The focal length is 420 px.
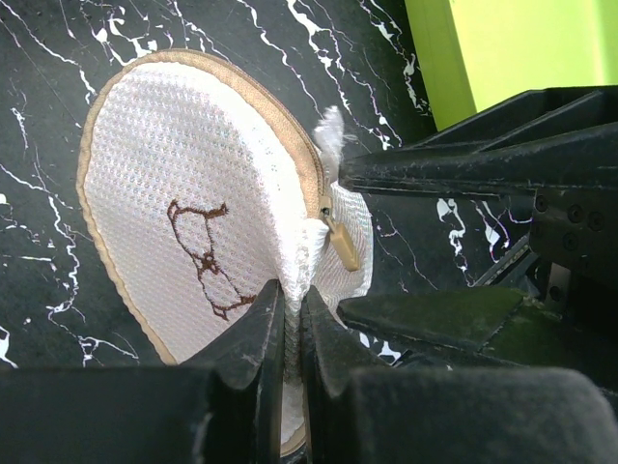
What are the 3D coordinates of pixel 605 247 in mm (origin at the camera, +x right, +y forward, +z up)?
(91, 129, -5)

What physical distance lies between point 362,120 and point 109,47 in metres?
0.202

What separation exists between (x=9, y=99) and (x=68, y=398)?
313mm

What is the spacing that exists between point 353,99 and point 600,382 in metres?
0.294

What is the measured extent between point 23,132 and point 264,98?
22.1 centimetres

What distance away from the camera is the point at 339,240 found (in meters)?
0.138

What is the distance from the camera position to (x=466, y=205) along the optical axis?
1.296ft

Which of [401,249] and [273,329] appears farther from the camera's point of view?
[401,249]

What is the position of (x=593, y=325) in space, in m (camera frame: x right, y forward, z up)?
(0.090, 0.133, -0.030)

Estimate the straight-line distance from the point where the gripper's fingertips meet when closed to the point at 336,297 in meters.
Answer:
0.022

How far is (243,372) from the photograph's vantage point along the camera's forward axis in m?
0.069

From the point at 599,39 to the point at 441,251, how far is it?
304 mm

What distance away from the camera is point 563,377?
3.3 cm

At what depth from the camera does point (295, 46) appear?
1.113 feet

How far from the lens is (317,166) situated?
131 millimetres

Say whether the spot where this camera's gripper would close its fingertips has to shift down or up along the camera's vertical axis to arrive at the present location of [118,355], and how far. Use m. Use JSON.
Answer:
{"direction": "down", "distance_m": 0.066}

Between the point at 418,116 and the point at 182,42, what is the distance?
208mm

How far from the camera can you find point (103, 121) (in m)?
0.173

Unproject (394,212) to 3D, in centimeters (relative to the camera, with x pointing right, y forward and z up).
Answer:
(7.5, 36.8, 1.7)

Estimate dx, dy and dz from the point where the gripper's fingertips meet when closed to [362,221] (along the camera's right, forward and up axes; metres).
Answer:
(0.026, 0.014, 0.024)

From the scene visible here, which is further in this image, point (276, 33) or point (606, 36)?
point (606, 36)

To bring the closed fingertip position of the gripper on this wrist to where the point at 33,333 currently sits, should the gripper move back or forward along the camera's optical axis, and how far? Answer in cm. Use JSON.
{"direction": "forward", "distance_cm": 12.0}

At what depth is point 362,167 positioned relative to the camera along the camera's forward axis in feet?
0.415

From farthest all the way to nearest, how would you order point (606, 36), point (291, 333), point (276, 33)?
1. point (606, 36)
2. point (276, 33)
3. point (291, 333)

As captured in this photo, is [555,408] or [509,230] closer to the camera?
[555,408]

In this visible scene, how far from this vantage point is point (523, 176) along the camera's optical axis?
10.5cm

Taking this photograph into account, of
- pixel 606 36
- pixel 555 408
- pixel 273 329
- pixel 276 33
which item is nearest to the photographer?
pixel 555 408
